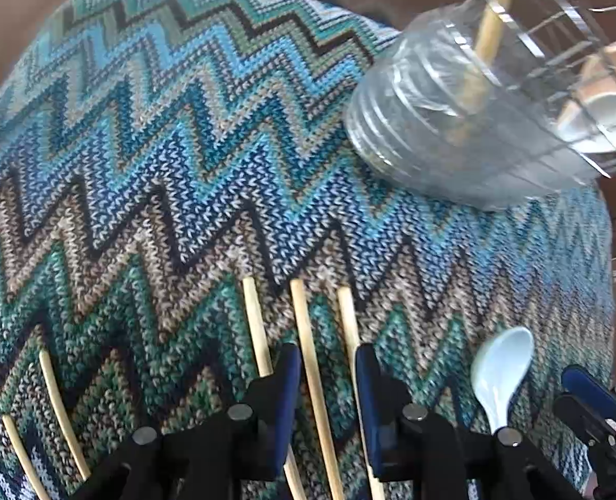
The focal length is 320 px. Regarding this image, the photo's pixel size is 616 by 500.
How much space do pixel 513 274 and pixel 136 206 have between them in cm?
22.7

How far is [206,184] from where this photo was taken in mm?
137

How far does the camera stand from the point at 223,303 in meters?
0.128

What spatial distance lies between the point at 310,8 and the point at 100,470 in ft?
0.913

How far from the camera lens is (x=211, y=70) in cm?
15.1

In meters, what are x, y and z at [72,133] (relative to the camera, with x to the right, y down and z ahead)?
(-0.120, -0.061, 0.119)

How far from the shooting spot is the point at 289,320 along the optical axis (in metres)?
0.135

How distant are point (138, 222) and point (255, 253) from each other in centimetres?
5.5

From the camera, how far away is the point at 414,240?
16.3 centimetres

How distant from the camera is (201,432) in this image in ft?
0.224

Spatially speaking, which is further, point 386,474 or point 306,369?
point 306,369

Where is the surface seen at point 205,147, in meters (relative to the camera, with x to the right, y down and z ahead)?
(-0.050, -0.049, 0.141)

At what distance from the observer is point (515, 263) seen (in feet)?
0.613

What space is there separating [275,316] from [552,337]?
0.219 m

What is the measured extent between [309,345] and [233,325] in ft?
0.110

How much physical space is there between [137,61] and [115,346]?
15.1 centimetres

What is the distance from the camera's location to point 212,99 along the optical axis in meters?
0.147

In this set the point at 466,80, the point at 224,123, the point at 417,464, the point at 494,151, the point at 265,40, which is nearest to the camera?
the point at 417,464

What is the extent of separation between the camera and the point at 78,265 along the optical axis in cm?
11.1

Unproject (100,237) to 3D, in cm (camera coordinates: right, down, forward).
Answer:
(-9.1, -0.7, 11.7)

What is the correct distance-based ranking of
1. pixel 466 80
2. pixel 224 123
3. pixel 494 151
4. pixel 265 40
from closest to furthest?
pixel 466 80 → pixel 494 151 → pixel 224 123 → pixel 265 40

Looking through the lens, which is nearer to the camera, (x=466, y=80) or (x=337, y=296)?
(x=466, y=80)

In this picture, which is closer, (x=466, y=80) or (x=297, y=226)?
(x=466, y=80)
